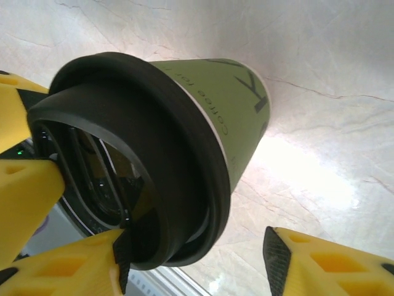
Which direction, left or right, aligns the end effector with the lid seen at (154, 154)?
Left
